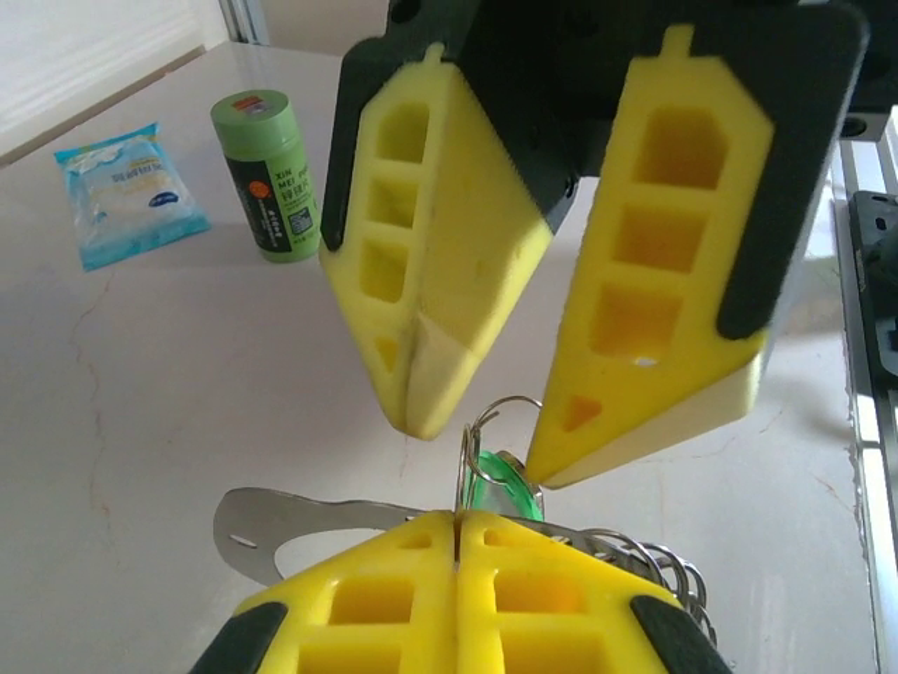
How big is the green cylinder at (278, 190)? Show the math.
Physical size ≈ 11.3 cm
Endpoints: (244, 92), (302, 257)
Apparent size = √((302 − 244)² + (257 − 92)²) = 175 px
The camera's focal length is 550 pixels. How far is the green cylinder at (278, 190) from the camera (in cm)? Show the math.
Depth = focal length × physical size / apparent size = 550 × 11.3 / 175 = 35.5 cm
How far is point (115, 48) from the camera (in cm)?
62.0
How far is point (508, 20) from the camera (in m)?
0.096
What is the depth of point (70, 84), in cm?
58.5
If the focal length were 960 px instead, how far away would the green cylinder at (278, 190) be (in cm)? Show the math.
Depth = focal length × physical size / apparent size = 960 × 11.3 / 175 = 62.0 cm
